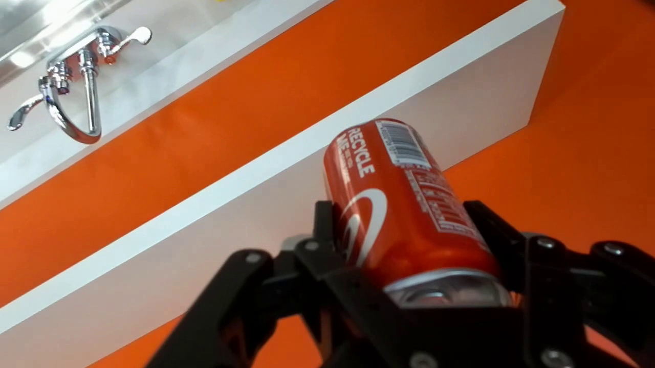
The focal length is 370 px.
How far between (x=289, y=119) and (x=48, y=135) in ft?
1.781

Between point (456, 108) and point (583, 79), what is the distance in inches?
9.19

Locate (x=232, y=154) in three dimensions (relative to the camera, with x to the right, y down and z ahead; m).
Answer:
(-0.169, -0.044, 0.643)

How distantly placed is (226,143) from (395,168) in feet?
1.799

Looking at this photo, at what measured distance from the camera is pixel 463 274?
116 millimetres

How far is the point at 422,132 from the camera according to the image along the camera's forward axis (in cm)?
37.3

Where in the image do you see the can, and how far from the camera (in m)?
(389, 168), 0.151 m

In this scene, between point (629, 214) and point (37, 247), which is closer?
point (629, 214)

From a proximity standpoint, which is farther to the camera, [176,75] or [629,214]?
[176,75]

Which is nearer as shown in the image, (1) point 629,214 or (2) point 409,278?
(2) point 409,278

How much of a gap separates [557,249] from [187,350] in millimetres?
109

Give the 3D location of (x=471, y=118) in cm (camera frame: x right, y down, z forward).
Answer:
(14.8, -6.4, 39.4)

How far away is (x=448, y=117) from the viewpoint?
371 mm

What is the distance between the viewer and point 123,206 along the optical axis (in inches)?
26.52

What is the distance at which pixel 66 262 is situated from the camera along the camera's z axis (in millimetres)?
666

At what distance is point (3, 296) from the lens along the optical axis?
2.225ft

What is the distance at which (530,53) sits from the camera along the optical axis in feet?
1.113

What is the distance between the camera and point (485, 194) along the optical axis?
18.00 inches
